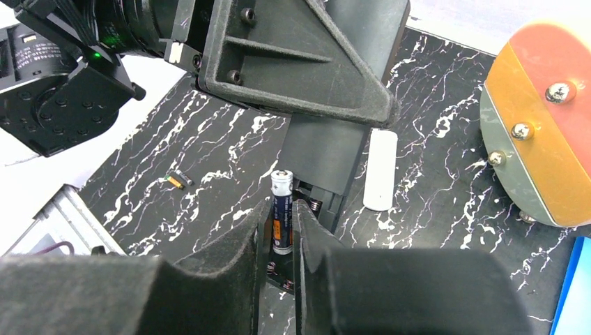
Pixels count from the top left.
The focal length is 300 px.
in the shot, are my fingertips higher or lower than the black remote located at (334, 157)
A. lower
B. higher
A

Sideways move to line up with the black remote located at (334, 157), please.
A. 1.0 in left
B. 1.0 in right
B

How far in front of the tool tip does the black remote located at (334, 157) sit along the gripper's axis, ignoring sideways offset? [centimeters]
1.0 cm

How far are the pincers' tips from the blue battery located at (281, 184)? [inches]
0.8 in

